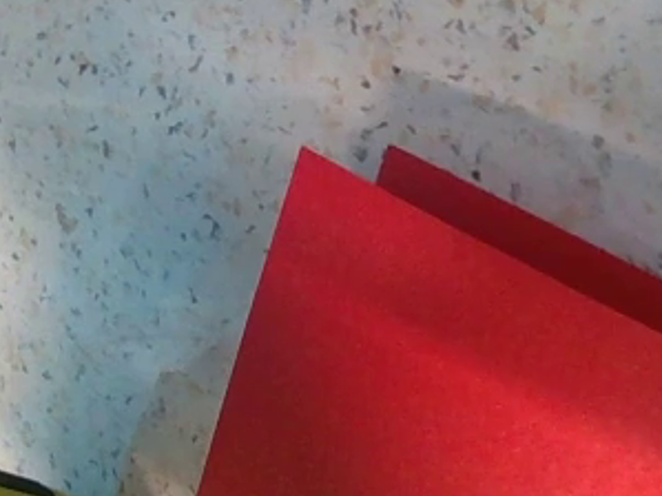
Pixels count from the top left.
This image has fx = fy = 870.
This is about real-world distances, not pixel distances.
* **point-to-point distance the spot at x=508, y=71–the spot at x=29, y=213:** 0.126 metres
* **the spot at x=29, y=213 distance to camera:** 0.208 metres
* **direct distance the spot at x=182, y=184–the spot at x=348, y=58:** 0.047 metres
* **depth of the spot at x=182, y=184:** 0.175 metres
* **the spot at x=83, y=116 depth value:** 0.192 metres
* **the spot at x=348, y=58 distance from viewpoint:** 0.147 metres
